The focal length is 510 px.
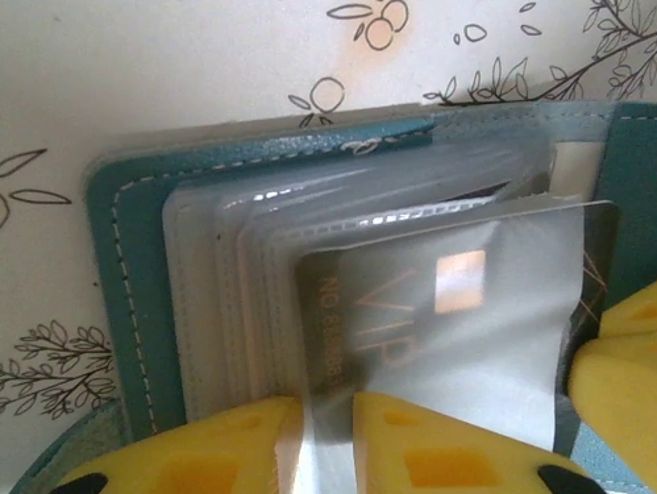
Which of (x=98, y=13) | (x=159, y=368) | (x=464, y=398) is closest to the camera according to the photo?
(x=98, y=13)

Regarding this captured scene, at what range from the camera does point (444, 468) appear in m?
0.073

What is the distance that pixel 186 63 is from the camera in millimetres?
68

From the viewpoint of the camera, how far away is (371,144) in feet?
0.277

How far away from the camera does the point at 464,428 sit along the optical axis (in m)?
0.076

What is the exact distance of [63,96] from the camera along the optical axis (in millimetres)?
62

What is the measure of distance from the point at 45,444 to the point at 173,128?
5.5cm

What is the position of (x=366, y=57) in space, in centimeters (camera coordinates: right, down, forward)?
(0.6, -3.0, 8.1)

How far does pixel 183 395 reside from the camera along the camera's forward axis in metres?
0.085

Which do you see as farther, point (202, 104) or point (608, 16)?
point (608, 16)

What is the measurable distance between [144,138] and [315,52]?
2.8cm

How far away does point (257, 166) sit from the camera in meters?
0.076

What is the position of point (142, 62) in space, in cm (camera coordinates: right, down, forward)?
(-2.4, -2.4, 6.5)

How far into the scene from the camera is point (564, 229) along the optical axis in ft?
0.306

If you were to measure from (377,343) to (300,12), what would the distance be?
5.5 centimetres

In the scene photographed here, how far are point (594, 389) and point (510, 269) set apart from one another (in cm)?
2.7

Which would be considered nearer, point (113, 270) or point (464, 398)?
point (113, 270)

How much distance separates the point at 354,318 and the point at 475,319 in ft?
0.082

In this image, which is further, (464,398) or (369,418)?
(464,398)

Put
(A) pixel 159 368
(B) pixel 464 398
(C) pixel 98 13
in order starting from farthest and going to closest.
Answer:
(B) pixel 464 398, (A) pixel 159 368, (C) pixel 98 13

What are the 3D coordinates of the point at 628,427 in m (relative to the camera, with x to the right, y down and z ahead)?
(0.052, 0.031, 0.091)

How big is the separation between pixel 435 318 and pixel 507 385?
26mm

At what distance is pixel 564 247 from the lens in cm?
9.4
